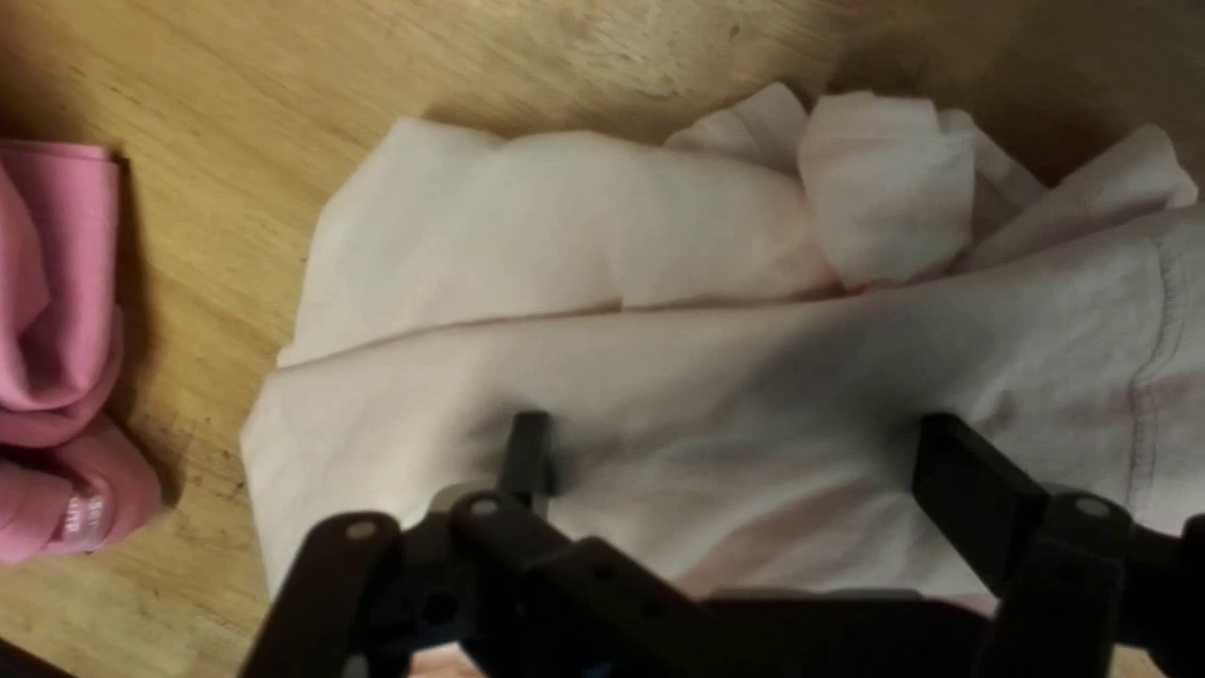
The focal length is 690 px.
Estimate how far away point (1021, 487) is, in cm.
12.5
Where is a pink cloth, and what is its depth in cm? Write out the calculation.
Pixel: (77, 483)
Opposite edges: (79, 145), (79, 550)
Size in pixels = 550 − 145 = 405 px
Physical size ≈ 11.4 cm
Depth = focal length × physical size ÷ size in pixels = 690 × 11.4 ÷ 405 = 19.4 cm
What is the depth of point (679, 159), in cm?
14.0
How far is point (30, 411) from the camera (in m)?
0.191
